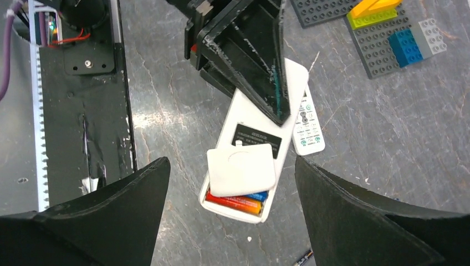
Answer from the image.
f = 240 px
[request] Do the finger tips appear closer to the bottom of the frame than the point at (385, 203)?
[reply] No.
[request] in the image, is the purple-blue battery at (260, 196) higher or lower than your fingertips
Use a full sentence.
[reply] In the image, the purple-blue battery at (260, 196) appears lower than the fingertips.
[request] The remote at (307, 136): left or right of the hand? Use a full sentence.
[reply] Compared with the jaws, the remote at (307, 136) is off to the right.
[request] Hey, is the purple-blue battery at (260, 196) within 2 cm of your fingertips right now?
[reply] no
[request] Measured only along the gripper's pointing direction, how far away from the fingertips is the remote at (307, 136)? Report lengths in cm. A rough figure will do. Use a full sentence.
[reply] In the gripper's forward direction, the gap from the tips to the remote at (307, 136) measures 16 cm.
